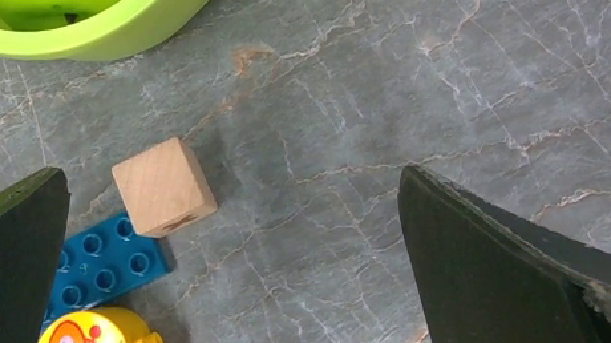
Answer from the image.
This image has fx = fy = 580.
Compared with the left side of the image, does the right side show more or less of the wooden cube at (160, 177)?
Less
Would the wooden cube at (160, 177) survive a crop that discards the right half of the image?
Yes
